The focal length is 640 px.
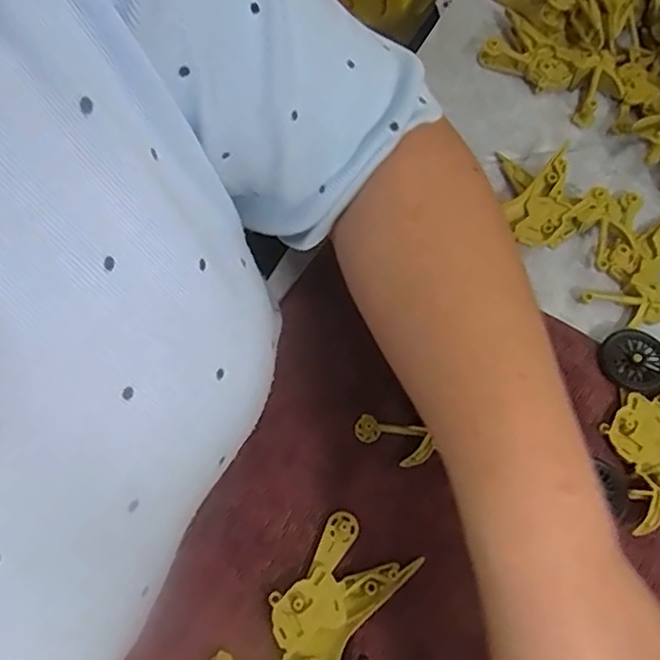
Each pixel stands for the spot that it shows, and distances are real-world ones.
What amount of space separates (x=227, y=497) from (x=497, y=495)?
165 millimetres

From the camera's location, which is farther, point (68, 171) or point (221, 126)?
point (221, 126)

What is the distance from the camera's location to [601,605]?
20.3 centimetres

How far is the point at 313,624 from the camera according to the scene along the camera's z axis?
31.3 cm

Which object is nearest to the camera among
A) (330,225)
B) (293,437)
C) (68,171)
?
(68,171)

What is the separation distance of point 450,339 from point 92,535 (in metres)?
0.153

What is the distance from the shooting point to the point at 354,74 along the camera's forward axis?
275 mm

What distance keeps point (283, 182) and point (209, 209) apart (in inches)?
1.54

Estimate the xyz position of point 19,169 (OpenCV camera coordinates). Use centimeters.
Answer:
(-9.3, -4.8, 19.1)

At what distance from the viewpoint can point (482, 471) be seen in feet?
0.744

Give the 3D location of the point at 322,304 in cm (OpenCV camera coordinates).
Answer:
(-0.4, -1.4, 36.3)

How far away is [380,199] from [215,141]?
3.07 inches

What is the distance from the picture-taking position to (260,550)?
1.090ft

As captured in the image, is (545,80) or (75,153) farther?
(545,80)

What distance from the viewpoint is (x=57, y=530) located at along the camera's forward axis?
22.6cm

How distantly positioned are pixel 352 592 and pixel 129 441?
0.146 m

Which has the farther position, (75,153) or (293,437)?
(293,437)

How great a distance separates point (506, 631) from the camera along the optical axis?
8.49 inches

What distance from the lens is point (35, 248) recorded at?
19.8 centimetres

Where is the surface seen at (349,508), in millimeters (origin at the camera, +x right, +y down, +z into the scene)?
(10, 94, 341)

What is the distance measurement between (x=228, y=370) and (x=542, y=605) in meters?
0.146

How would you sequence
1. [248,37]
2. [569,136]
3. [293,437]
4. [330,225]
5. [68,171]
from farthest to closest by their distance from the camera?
[569,136]
[293,437]
[330,225]
[248,37]
[68,171]

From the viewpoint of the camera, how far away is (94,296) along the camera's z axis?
21.6 cm
